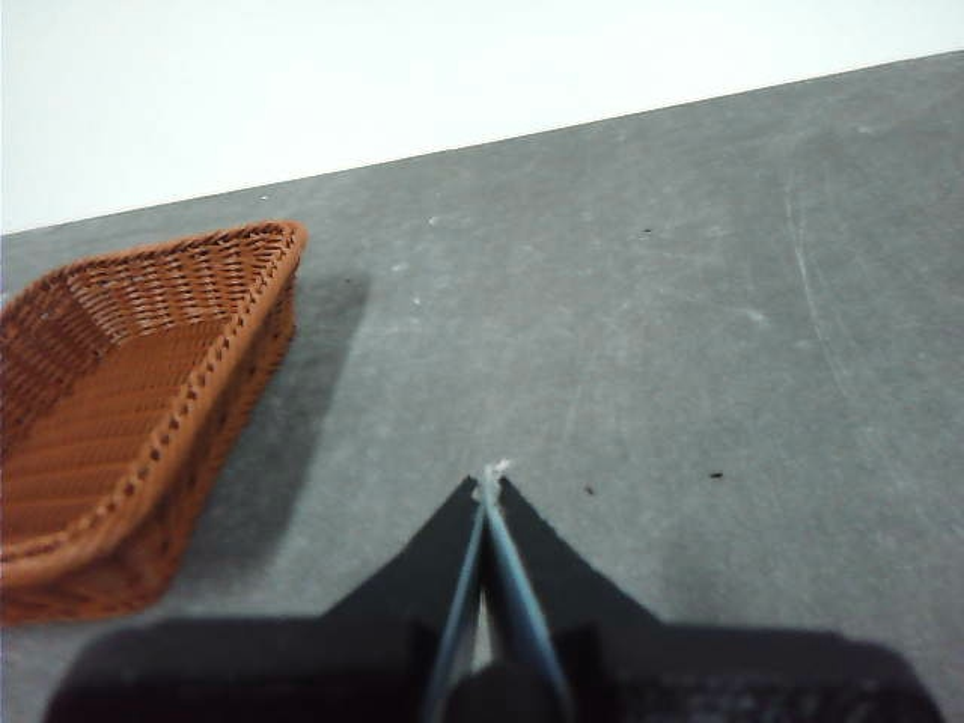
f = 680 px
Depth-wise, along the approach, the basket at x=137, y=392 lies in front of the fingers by 26.8 centimetres.
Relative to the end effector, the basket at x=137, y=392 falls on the left.
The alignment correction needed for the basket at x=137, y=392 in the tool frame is 21.8 centimetres to the left and 9.8 centimetres down.
